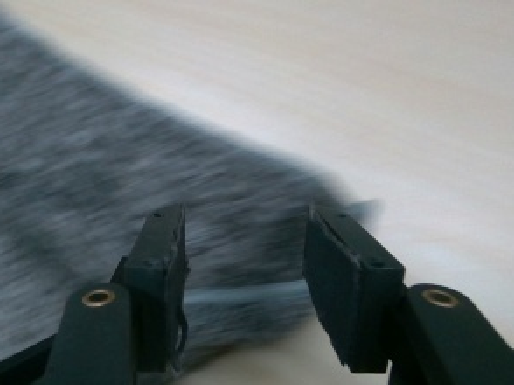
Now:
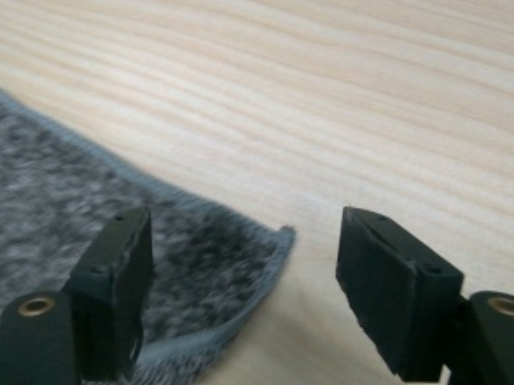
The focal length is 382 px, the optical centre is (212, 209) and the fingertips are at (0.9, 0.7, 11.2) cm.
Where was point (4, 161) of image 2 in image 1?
[126, 145]
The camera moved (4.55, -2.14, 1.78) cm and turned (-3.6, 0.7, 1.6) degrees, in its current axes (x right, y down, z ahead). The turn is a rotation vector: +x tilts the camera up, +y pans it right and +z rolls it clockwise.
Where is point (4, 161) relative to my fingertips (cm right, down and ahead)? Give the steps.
In image 1: (126, 145)
Lens distortion: small
Without the rotation = (126, 145) rotated by (3.6, -0.7, -1.6) degrees = (118, 122)
Parallax in x = 118 - 4 = 114 px
Pixels from centre = 118 - 212 = -94 px
Depth = (focal length * move right - pixels from centre * move ahead) / parallax = (382 * 4.55 - (-94) * 1.78) / 114 = (1738.1 - (-167.32)) / 114 = 1905.42 / 114 = 16.7 cm
Right of the camera = (x - centre x) * depth / focal length = (4 - 212) * 16.7 / 382 = -9.1 cm
Down from the camera = (y - centre y) * depth / focal length = (161 - 209) * 16.7 / 382 = -2.1 cm
From the fingertips = (right, down, depth) - fingertips = (-9.1, -2.1, 16.7) - (0.9, 0.7, 11.2) = (-10.0, -2.8, 5.5) cm
If I closed now, would that point be between the fingertips? no
